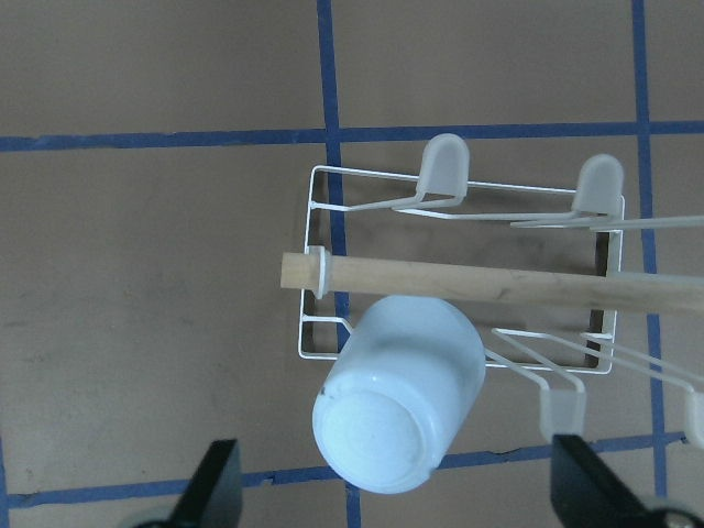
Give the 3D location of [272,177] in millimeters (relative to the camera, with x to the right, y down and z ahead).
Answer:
(-58, -61, 359)

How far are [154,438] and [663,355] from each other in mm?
381

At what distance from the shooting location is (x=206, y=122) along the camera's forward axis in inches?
13.91

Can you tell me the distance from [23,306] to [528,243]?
0.356m

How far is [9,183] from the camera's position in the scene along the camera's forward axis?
340 mm

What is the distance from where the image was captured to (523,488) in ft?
1.253

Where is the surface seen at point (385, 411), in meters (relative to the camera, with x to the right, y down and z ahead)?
(0.013, 0.060, 0.206)

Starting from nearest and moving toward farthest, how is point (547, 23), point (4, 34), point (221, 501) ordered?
point (221, 501)
point (4, 34)
point (547, 23)

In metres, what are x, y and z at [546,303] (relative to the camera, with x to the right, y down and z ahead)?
(0.075, 0.015, 0.201)

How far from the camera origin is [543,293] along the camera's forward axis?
7.80 inches

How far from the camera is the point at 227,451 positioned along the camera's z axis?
13.6 centimetres

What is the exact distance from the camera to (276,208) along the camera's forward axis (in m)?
0.360

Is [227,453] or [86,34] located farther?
[86,34]

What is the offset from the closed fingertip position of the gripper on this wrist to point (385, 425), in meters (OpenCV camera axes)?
(0.001, 0.007, 0.047)

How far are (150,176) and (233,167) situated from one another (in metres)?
0.057

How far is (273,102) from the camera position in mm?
358

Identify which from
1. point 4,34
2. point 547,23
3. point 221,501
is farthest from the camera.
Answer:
point 547,23

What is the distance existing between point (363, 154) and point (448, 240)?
0.087 meters

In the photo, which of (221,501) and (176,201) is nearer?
(221,501)

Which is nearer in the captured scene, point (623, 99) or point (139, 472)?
point (139, 472)

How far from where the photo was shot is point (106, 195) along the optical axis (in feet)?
1.138

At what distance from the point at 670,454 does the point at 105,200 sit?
1.504 feet

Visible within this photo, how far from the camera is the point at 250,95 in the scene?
1.169 feet

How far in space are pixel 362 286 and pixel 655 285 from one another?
4.64 inches

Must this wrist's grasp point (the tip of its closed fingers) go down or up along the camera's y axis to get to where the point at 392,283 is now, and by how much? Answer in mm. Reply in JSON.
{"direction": "up", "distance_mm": 50}

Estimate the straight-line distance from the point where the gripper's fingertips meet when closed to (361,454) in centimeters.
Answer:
5.6

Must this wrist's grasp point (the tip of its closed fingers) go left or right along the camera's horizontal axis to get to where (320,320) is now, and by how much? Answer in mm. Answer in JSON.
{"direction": "left", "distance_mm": 35}
